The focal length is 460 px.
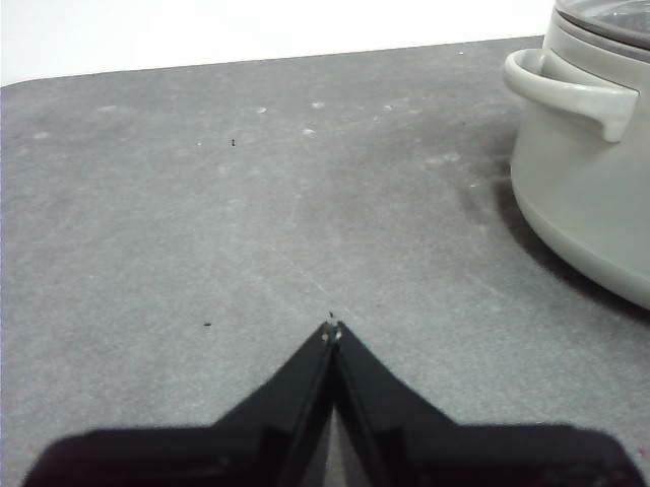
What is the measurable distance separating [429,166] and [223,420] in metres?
0.35

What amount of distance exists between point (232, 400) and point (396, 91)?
16.91 inches

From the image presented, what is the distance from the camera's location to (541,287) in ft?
0.91

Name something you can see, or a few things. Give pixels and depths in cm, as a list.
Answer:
- pot (594,152): 22.3 cm

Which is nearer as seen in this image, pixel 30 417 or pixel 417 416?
pixel 417 416

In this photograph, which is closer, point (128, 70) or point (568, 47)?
point (568, 47)

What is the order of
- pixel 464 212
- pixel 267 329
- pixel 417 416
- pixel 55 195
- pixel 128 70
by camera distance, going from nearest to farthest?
1. pixel 417 416
2. pixel 267 329
3. pixel 464 212
4. pixel 55 195
5. pixel 128 70

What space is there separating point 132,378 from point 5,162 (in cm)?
32.9

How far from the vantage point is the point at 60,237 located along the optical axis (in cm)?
33.9

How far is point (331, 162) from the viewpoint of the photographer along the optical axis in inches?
16.26

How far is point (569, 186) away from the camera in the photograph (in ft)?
0.81

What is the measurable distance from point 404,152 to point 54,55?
0.53 m

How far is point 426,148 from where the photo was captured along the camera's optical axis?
0.43m

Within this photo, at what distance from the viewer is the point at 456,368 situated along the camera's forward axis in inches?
9.19

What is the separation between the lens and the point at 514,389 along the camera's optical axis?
22.3 cm

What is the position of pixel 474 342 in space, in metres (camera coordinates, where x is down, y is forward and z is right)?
(0.052, 0.246, 0.076)

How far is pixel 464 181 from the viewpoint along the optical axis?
1.240 feet

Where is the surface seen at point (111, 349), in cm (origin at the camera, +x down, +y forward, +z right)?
(5.8, 25.4, -12.1)
